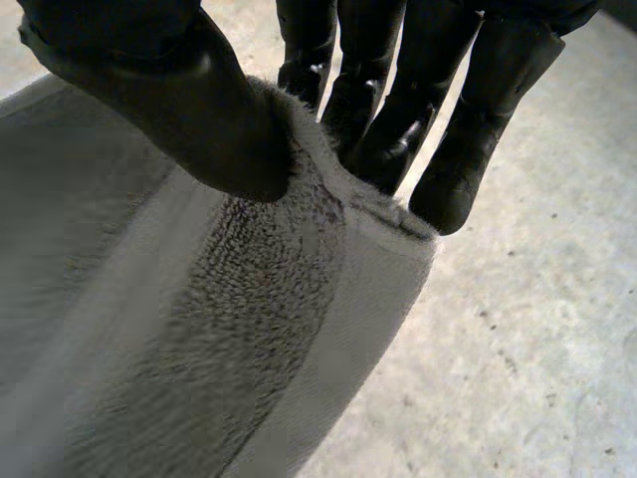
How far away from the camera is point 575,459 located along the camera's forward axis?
0.54 metres

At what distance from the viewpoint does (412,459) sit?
1.664 feet

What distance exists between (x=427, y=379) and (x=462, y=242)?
0.787 feet

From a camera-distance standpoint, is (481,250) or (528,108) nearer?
(481,250)

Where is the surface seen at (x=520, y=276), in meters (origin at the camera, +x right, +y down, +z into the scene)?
(0.342, 0.068, 0.650)

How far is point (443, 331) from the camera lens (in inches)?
22.95

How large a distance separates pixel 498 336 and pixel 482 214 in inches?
8.50

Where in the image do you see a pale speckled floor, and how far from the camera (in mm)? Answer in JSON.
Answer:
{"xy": [538, 329], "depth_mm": 612}

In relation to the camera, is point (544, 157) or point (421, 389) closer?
point (421, 389)

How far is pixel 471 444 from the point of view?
525 millimetres

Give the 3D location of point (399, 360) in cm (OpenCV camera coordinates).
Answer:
(12.0, 17.7, 55.5)

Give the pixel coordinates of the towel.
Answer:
(248, 329)

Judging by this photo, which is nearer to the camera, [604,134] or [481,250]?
[481,250]

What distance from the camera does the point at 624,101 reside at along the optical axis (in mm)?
901

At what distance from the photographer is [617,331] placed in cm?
63.1

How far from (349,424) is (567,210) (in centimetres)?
56.3

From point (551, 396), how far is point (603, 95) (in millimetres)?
728

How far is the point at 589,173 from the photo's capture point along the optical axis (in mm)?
778

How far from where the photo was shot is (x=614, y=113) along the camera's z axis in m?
0.88
